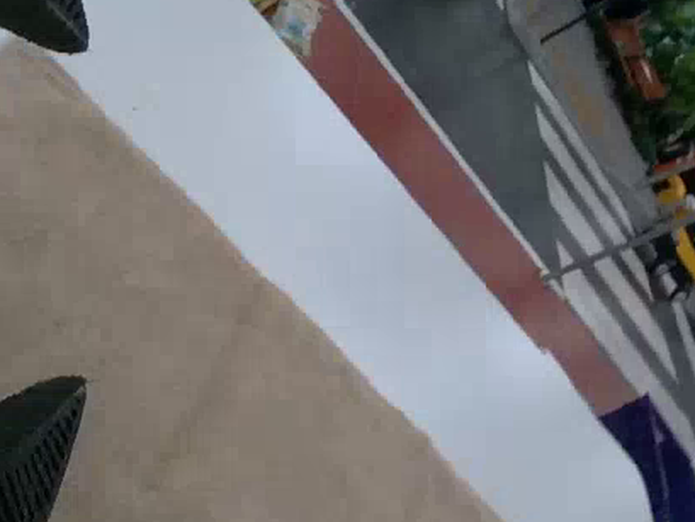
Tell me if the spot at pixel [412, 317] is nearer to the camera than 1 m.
Yes
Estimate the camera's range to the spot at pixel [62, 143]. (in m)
Approximately 0.354 m
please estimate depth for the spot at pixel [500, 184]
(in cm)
Approximately 394.0 cm
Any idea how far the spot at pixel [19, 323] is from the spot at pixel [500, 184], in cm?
Approximately 382.2 cm
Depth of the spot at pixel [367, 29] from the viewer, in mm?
Approximately 3192 mm
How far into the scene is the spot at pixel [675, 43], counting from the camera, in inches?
Approximately 428.5 in
